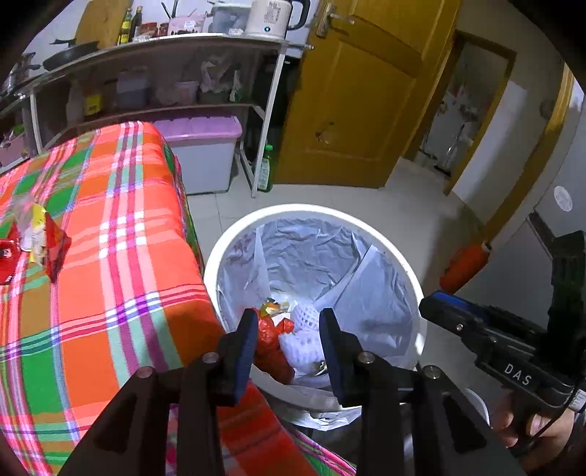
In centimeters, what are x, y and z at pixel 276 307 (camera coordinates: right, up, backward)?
(-2.0, -7.3, -31.5)

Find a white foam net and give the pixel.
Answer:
(304, 321)

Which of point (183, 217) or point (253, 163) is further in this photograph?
point (253, 163)

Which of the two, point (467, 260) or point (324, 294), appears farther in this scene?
point (467, 260)

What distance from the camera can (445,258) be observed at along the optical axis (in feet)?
3.798

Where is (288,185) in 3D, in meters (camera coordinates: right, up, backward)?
(-0.014, 0.383, -1.182)

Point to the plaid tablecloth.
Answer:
(121, 256)

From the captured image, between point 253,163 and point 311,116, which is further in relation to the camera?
point 253,163

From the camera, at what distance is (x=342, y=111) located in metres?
0.916

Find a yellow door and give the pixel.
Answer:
(352, 109)

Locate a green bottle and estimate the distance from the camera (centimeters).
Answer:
[265, 168], 98.1 centimeters

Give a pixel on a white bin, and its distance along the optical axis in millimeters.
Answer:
(311, 210), 295 millimeters

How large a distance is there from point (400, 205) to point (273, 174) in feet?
3.058

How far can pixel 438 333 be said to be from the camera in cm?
59.3

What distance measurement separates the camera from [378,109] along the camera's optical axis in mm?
944

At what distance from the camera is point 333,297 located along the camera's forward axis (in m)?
0.349

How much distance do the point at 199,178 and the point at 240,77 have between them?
543mm

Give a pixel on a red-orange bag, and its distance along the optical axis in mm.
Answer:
(270, 340), 296 mm

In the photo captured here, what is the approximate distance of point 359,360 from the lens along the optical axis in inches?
2.97

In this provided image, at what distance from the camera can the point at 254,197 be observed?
1050 millimetres

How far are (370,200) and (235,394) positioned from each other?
1421 mm

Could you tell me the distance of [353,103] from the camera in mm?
891

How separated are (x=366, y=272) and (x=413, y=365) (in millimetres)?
156
